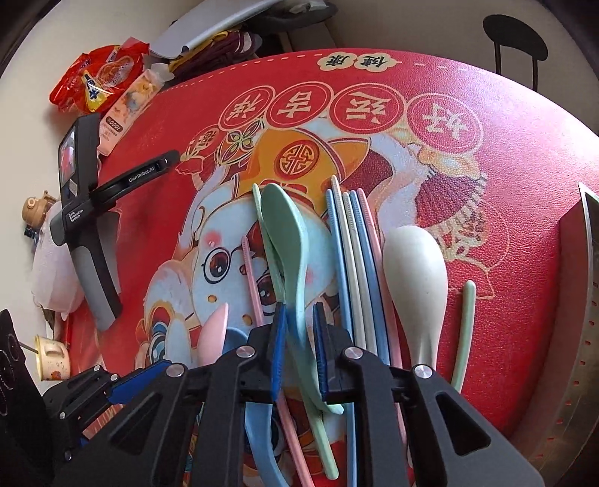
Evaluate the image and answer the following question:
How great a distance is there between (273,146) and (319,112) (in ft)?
0.188

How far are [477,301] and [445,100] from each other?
0.600 feet

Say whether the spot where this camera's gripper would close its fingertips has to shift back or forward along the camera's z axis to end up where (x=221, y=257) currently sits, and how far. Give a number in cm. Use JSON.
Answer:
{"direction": "forward", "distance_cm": 4.8}

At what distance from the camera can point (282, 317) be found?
0.108 meters

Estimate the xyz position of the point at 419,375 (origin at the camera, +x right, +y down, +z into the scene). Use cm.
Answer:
(4.3, 4.4, 6.4)

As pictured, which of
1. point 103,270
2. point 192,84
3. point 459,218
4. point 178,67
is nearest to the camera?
point 459,218

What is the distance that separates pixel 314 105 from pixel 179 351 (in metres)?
0.263

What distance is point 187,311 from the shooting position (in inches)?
6.83

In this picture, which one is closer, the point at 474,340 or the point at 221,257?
the point at 474,340

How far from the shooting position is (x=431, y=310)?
0.103 metres

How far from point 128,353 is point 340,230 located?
258 mm

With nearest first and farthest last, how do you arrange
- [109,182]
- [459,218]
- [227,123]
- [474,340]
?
[474,340] → [459,218] → [109,182] → [227,123]

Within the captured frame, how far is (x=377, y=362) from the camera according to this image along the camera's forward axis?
7.4cm

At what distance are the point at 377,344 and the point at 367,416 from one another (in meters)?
0.073

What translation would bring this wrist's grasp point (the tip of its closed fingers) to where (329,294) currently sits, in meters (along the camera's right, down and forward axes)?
(0.019, -0.009, 0.011)

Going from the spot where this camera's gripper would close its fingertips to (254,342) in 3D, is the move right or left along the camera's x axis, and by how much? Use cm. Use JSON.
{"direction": "left", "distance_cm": 1.9}

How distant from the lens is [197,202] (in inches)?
8.21

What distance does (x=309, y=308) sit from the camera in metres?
0.141

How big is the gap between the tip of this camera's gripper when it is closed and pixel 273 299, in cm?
2.9

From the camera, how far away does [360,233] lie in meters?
0.143

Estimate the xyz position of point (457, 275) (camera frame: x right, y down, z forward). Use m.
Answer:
(0.097, 0.016, 0.116)

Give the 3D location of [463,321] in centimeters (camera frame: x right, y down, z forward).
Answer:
(9.5, 4.1, 10.2)

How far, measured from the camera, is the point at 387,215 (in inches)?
5.62

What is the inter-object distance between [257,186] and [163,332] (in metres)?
0.158

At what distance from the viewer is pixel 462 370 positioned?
92 millimetres

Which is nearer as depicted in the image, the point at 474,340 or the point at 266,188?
the point at 474,340

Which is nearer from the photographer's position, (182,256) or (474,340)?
(474,340)
